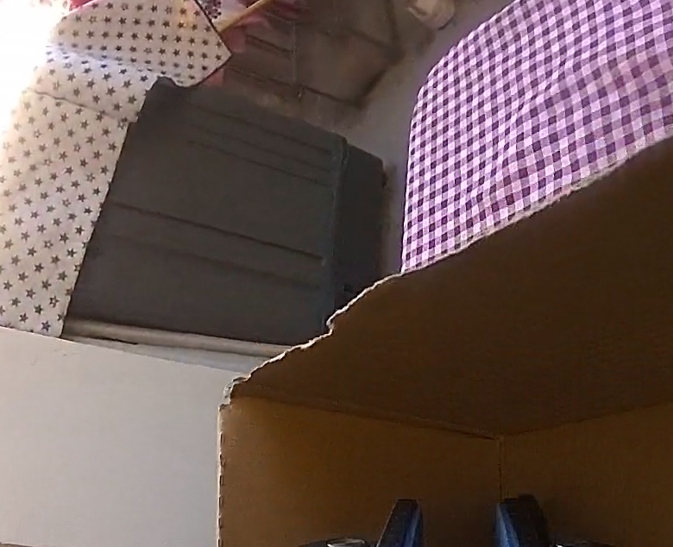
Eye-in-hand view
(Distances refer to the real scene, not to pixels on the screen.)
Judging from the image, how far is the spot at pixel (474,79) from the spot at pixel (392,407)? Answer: 18 cm
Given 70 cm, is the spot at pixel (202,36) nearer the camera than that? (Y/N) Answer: N
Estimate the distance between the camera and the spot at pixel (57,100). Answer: 94 cm
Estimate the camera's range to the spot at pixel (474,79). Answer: 30 cm
